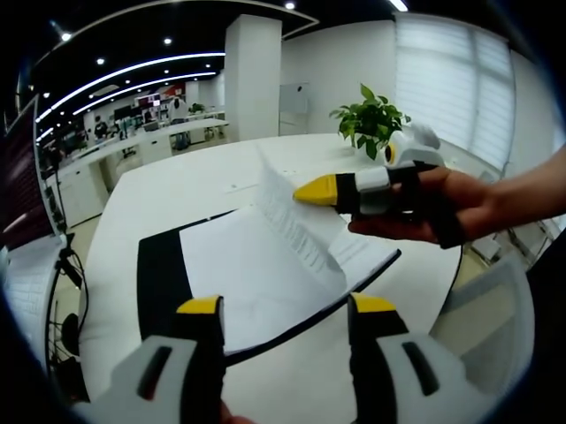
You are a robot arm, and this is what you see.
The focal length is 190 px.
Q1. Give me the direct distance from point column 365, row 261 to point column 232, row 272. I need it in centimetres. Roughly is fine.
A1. 23

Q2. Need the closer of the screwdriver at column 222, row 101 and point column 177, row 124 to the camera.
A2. screwdriver not found

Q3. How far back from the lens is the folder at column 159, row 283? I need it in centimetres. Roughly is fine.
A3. 26

